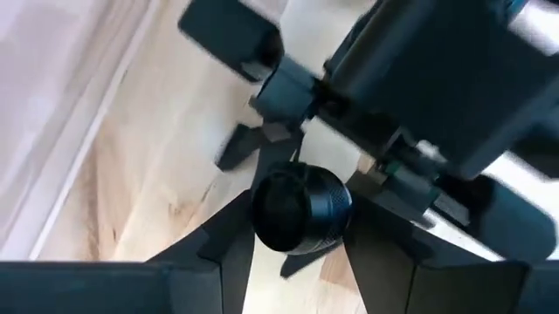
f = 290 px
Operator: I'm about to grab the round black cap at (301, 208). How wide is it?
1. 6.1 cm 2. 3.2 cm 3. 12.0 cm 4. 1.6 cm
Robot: 2
